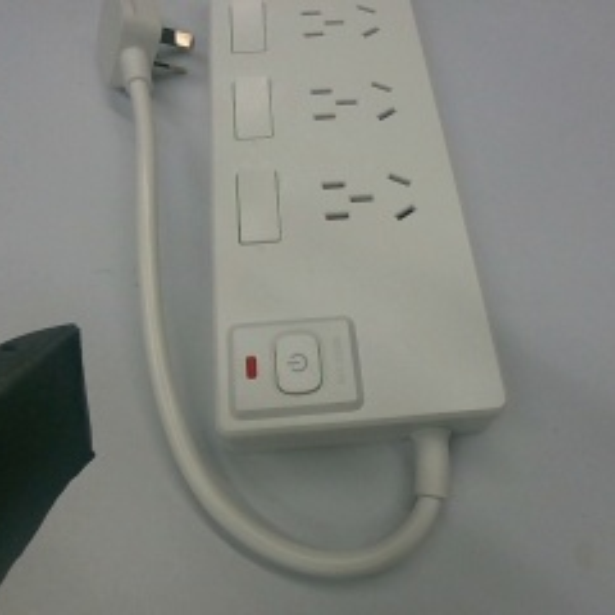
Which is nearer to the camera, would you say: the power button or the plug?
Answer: The power button.
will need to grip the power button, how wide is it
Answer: 1.3 cm.
